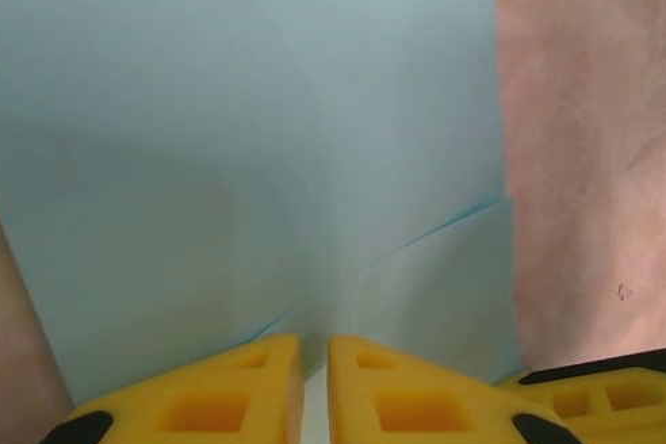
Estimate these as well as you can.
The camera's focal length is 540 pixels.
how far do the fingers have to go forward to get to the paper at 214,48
0.3 inches.
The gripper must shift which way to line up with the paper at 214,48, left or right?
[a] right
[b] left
b
